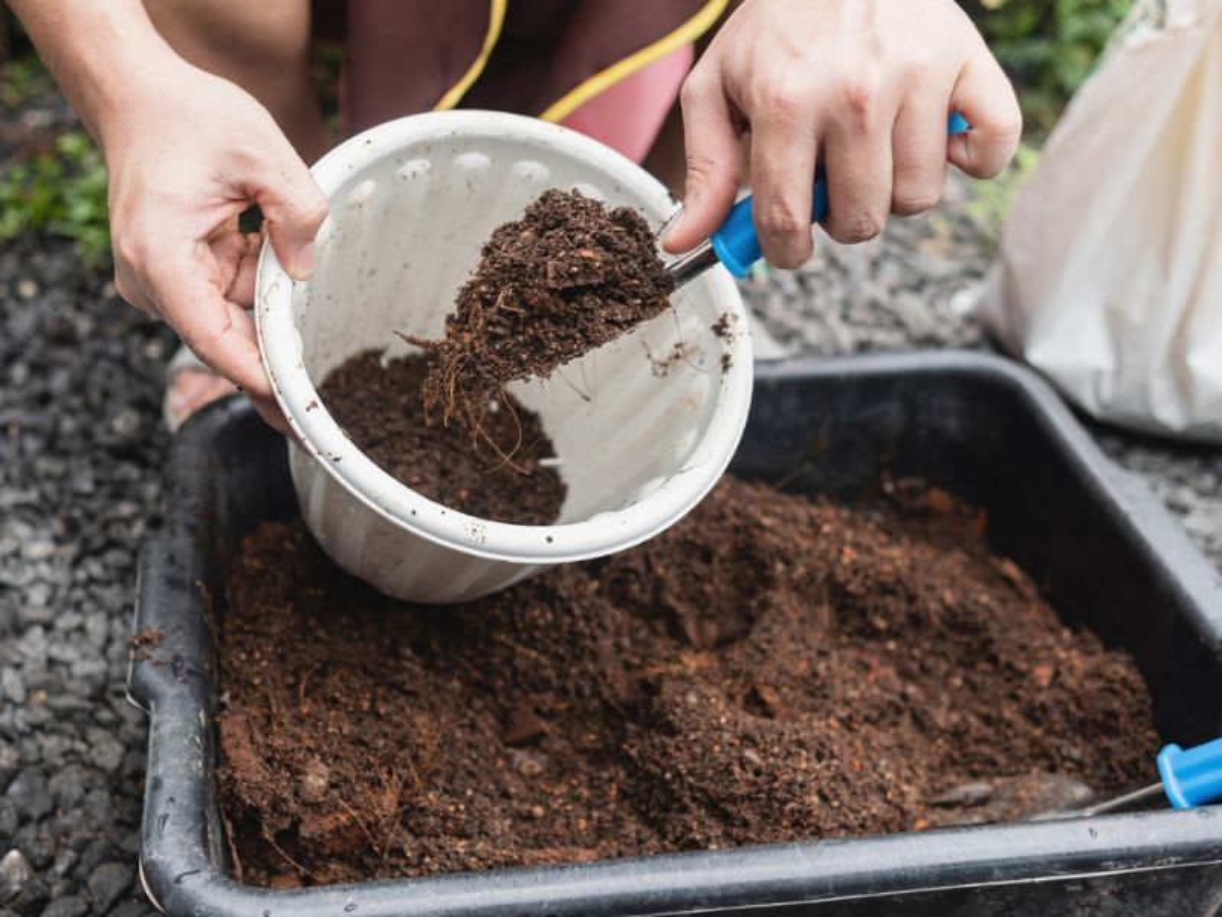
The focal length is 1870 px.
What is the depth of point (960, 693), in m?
0.764
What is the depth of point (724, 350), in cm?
66.9
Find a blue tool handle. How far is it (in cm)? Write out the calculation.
Location: (741, 222)
Edge pixels: (717, 252), (961, 118)
Apparent size = sqrt((961 - 717)^2 + (252 - 118)^2) = 278 px
Actual size: about 9.1 cm
Depth = focal length * actual size / apparent size = 1870 * 9.1 / 278 = 61.2 cm
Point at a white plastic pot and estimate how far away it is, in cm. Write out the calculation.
Location: (416, 286)
Edge pixels: (315, 167), (654, 534)
Apparent size = sqrt((654 - 315)^2 + (534 - 167)^2) = 500 px
Actual size: about 18.2 cm
Depth = focal length * actual size / apparent size = 1870 * 18.2 / 500 = 68.1 cm
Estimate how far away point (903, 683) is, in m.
0.758
